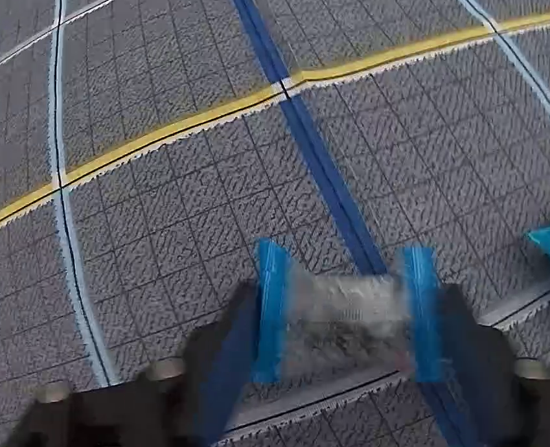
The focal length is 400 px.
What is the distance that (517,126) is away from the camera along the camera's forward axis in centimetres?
13.4

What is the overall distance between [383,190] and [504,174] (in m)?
0.048

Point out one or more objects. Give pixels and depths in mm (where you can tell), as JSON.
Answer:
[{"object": "plaid cloth", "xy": [159, 74], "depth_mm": 164}, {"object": "clear snack packet", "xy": [337, 320]}]

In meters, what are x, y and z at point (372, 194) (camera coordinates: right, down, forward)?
(0.034, -0.010, 0.135)

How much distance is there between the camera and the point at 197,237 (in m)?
0.140

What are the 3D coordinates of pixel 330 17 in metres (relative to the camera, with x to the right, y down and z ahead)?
(0.022, -0.092, 0.160)

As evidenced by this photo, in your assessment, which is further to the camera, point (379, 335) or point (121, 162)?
point (121, 162)

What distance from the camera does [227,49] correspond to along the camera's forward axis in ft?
0.532

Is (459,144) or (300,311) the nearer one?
(300,311)

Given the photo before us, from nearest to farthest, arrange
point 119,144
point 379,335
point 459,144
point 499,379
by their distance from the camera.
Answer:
point 499,379 < point 379,335 < point 459,144 < point 119,144

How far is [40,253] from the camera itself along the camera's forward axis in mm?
148

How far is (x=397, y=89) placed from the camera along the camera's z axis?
5.72 inches

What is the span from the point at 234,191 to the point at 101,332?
7.3cm

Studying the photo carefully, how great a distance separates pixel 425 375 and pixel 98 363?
11.4cm

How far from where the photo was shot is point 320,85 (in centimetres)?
15.0

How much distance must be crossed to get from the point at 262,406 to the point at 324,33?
14.8 cm

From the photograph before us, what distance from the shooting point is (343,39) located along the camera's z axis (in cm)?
15.5

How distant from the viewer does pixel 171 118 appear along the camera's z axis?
0.511ft
